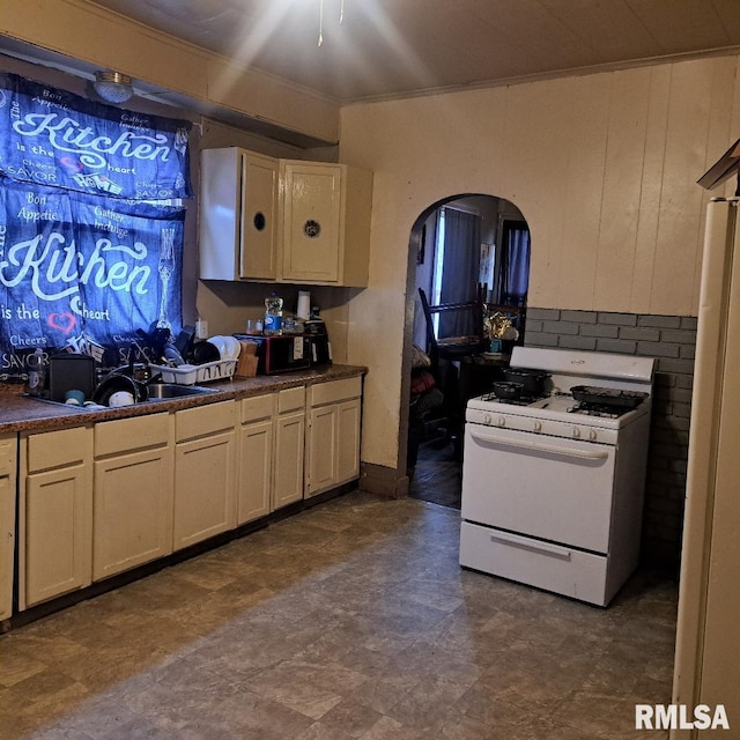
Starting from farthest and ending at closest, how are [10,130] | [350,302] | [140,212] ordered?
[350,302] > [140,212] > [10,130]

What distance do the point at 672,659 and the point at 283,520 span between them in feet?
7.10

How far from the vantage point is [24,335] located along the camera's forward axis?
336cm

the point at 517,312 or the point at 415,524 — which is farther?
the point at 517,312

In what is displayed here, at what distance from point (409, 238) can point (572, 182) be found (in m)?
1.07

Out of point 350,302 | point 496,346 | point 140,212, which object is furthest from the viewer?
point 496,346

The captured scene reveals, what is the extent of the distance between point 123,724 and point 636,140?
11.3 ft

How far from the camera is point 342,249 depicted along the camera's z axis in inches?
176

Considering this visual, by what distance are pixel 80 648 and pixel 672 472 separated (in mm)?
2859

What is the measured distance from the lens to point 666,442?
3.72 meters

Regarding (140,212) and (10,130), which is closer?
(10,130)

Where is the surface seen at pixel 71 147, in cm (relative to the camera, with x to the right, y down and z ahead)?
(-143, -106, 347)

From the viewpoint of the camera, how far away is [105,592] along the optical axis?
3143 millimetres

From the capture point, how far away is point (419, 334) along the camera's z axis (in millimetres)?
6422

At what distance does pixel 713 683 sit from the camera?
1.82 meters

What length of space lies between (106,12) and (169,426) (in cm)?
184

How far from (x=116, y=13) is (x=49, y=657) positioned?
8.79ft

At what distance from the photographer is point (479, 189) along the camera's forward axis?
167 inches

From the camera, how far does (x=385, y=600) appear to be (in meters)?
3.22

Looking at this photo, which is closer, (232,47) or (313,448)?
(232,47)

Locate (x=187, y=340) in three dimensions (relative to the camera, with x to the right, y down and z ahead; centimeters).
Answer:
(-100, -16, 399)

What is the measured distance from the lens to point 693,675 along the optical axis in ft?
6.04

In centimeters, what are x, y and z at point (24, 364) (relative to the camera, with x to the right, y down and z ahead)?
(-160, -2, 336)
